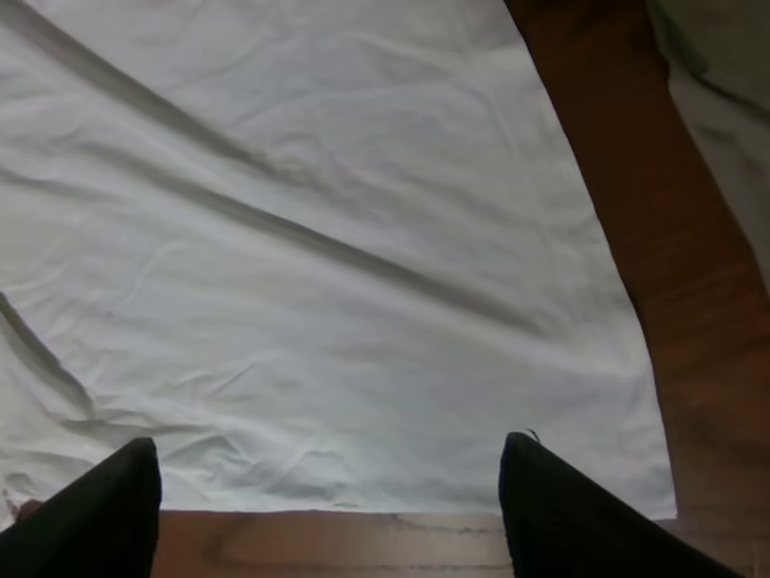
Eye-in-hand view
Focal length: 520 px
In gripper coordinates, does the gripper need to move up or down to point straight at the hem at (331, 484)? down
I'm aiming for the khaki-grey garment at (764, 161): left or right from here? right
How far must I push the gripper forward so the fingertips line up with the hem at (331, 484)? 17.1 centimetres
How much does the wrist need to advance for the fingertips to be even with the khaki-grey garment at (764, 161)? 15.2 centimetres
